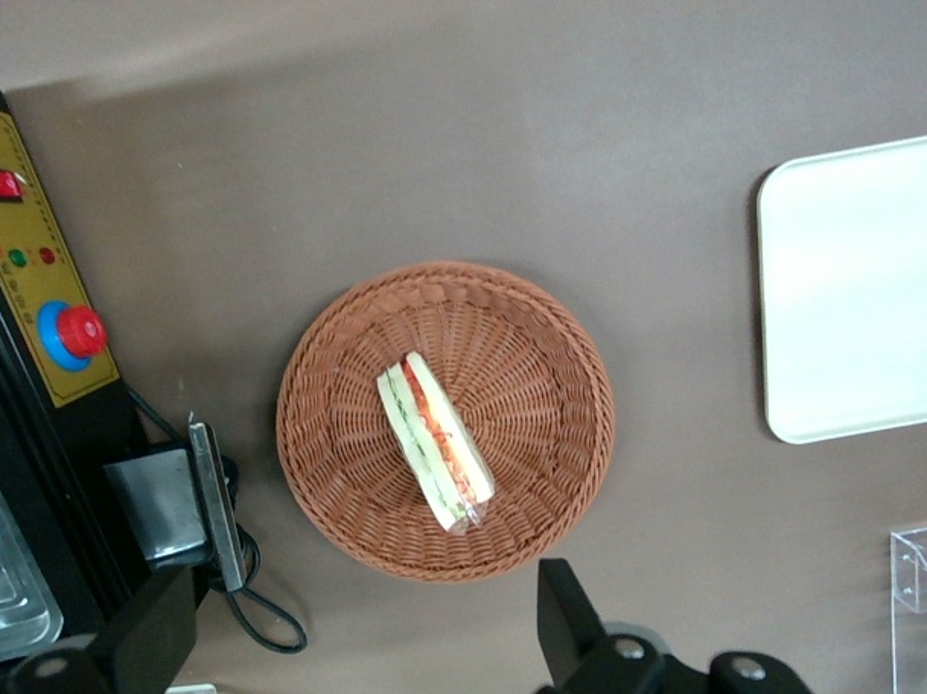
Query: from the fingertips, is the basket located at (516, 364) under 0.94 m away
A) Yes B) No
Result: A)
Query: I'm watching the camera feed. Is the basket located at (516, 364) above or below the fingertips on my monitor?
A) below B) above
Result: B)
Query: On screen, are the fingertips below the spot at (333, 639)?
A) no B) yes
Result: A)
